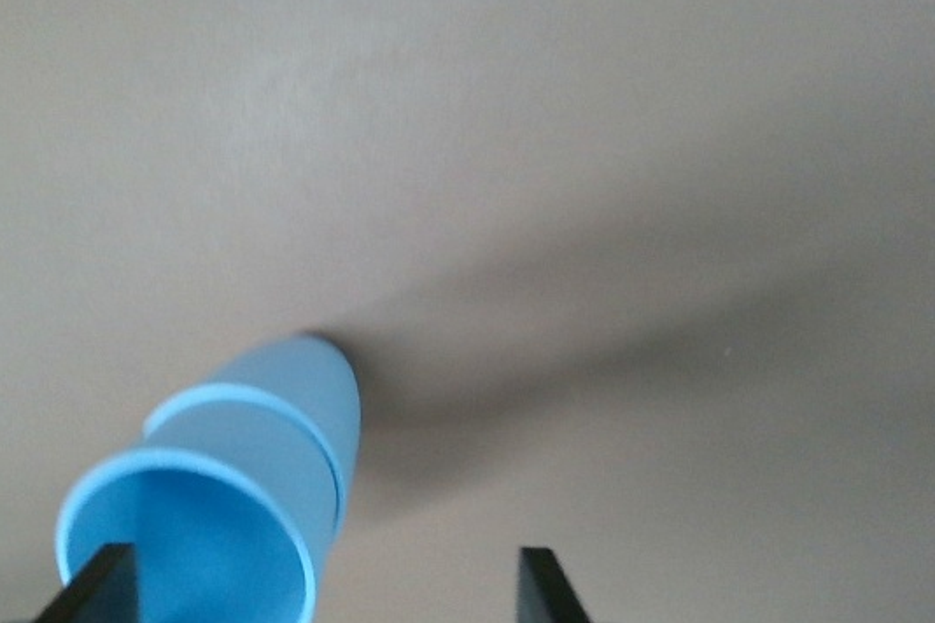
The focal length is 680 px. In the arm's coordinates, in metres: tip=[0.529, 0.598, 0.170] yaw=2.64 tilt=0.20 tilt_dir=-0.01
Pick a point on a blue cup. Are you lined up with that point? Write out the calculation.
Blue cup: at (253, 532)
Going straight down, the gripper lands at: (417, 367)
Gap right in the picture: about -0.037 m
Gap up in the picture: about -0.019 m
Picture right, in the arm's axes = (cos(yaw), sin(yaw)) = (cos(2.64), sin(2.64)) = (-0.877, 0.481)
Picture up, in the arm's axes = (-sin(yaw), cos(yaw)) = (-0.481, -0.877)
Move = gap right * picture right + gap up * picture up = -0.037 * (-0.877, 0.481) + (-0.019) * (-0.481, -0.877) = (0.042, -0.001) m
New position = tip + move = (0.529, 0.598) + (0.042, -0.001) = (0.571, 0.597) m
Length of the move = sqrt(0.042^2 + (-0.001)^2) = 0.042 m
Lined up (within 0.02 m)? 0.042 >= 0.02, so no
